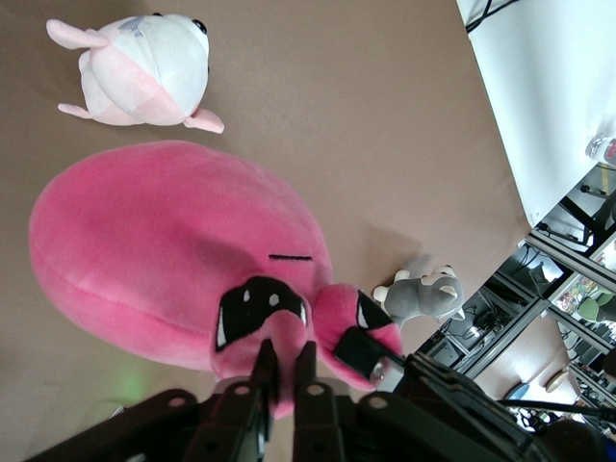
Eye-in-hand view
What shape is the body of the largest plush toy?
It is a rounded, elongated oval.

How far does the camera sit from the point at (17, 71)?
0.408 metres

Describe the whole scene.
Three plush toys rest on a brown surface, with a black robotic gripper reaching in from the bottom edge. A white surface is at the upper right. Metal framing and a cluttered room can be seen at the right side.

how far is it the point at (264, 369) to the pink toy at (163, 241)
0.106 metres

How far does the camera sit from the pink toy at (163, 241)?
0.205 metres

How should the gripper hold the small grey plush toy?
Gently around its soft body.

